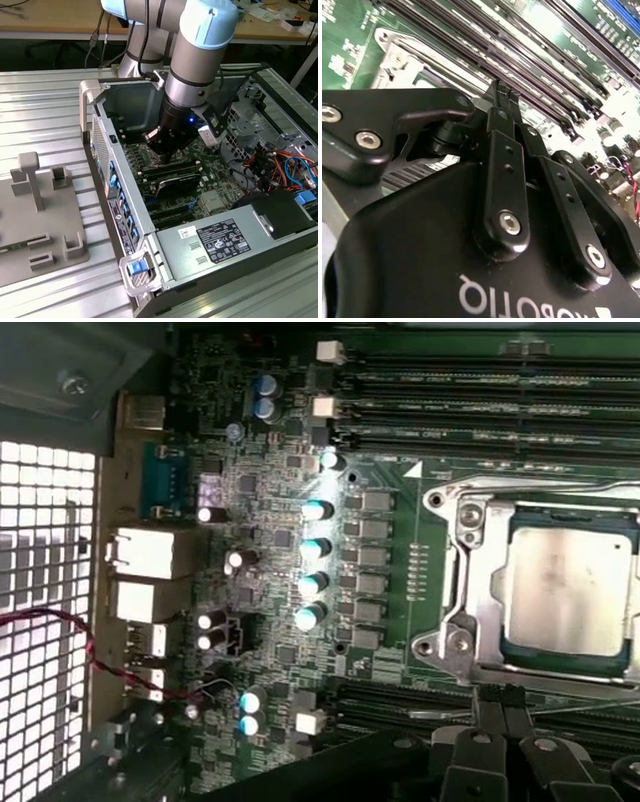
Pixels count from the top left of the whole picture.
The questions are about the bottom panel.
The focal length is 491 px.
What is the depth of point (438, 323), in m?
0.181
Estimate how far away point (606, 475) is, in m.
0.168
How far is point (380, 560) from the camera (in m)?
0.179
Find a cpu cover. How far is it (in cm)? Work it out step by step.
Pixel: (486, 581)
Edges: (560, 694), (581, 482)
Span in the image = sqrt((581 - 560)^2 + (694 - 482)^2) = 213 px
Physical span: about 7.5 cm
Depth = focal length * physical span / span in the image = 491 * 7.5 / 213 = 17.3 cm
